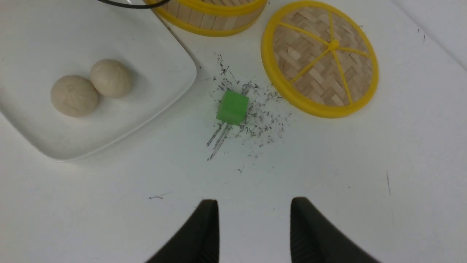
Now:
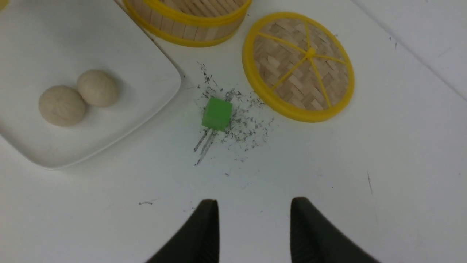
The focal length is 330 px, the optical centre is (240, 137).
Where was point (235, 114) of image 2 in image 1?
[251, 108]
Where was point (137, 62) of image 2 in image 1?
[152, 51]
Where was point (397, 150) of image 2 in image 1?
[421, 150]
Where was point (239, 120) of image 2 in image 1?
[255, 114]
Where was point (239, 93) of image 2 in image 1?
[256, 86]
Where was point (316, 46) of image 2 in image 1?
[340, 38]
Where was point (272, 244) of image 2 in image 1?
[284, 244]
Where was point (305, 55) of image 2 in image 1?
[327, 47]
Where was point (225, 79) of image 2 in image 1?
[242, 71]
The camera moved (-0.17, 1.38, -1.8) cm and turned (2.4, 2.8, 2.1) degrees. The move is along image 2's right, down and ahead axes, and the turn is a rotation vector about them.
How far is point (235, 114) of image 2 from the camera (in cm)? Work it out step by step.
In image 1: (251, 108)
Lens distortion: small
With the camera's turn undone = (251, 108) rotated by (-2.4, -2.8, -2.1) degrees = (234, 122)
Shift in y = 122 - 114 = 8 px, too small to triangulate
Depth: about 54.0 cm
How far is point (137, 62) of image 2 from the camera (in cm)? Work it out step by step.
In image 1: (152, 51)
Lens distortion: small
With the camera's turn undone = (152, 51) rotated by (-2.4, -2.8, -2.1) degrees = (133, 68)
Shift in y = 68 - 62 = 6 px, too small to triangulate
Depth: about 50.8 cm
